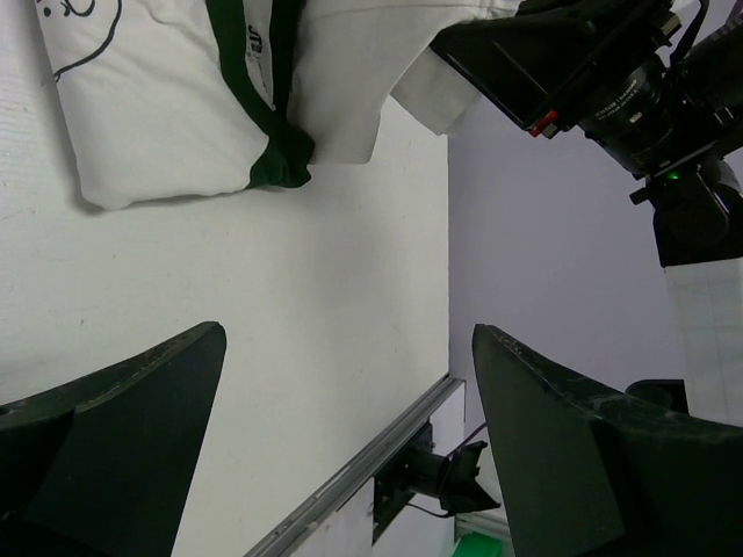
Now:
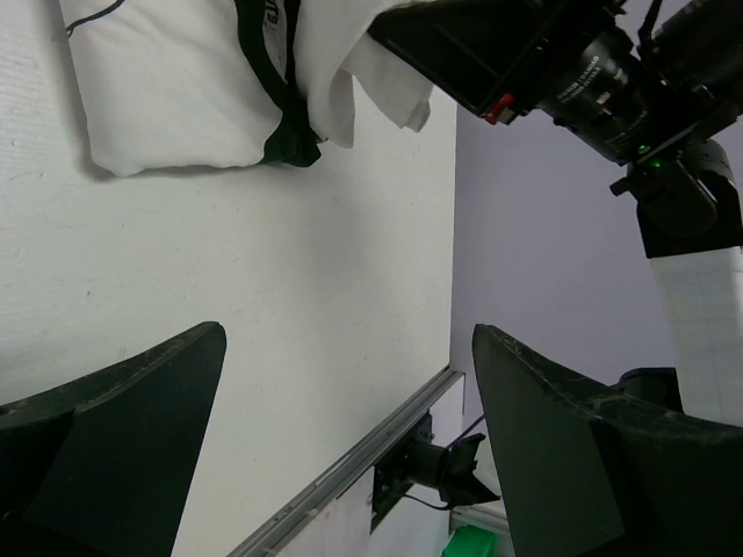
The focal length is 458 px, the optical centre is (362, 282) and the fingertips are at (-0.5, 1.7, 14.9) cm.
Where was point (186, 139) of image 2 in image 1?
[172, 172]
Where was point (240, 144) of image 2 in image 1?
[226, 172]
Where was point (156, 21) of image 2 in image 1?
[139, 62]
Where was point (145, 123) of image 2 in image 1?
[132, 159]
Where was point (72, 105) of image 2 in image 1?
[62, 145]
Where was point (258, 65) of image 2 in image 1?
[242, 94]
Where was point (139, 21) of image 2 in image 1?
[123, 63]
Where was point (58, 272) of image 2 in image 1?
[52, 303]
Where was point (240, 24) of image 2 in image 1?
[222, 58]
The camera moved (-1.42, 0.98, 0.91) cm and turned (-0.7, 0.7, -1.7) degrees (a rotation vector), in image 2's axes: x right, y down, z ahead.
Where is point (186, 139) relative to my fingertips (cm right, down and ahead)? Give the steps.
In image 1: (172, 172)
Lens distortion: small
With the camera's turn undone = (172, 172) rotated by (0.7, -0.7, 1.7) degrees = (168, 160)
Disparity in y = 160 - 139 = 21 px
Pixels from centre = 160 - 282 = -122 px
Depth = (focal length * move down - pixels from centre * move ahead) / disparity = (458 * 0.98 - (-122) * 0.91) / 21 = (448.84 - (-111.02)) / 21 = 559.86 / 21 = 26.7 cm
Right of the camera ≈ -10.4 cm
Down from the camera ≈ -8.4 cm
From the fingertips = (right, down, depth) - fingertips = (-10.4, -8.4, 26.7) - (-0.5, 1.7, 14.9) = (-9.9, -10.1, 11.8) cm
Between the fingers? no
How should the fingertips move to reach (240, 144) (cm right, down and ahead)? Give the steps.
In image 1: (226, 172)
Lens distortion: small
With the camera's turn undone = (226, 172) rotated by (0.7, -0.7, 1.7) degrees = (223, 162)
Disparity in y = 162 - 144 = 18 px
Pixels from centre = 162 - 282 = -120 px
Depth = (focal length * move down - pixels from centre * move ahead) / disparity = (458 * 0.98 - (-120) * 0.91) / 18 = (448.84 - (-109.2)) / 18 = 558.04 / 18 = 31.0 cm
Right of the camera ≈ -8.4 cm
Down from the camera ≈ -9.4 cm
From the fingertips = (right, down, depth) - fingertips = (-8.4, -9.4, 31.0) - (-0.5, 1.7, 14.9) = (-7.9, -11.1, 16.1) cm
Between the fingers? no
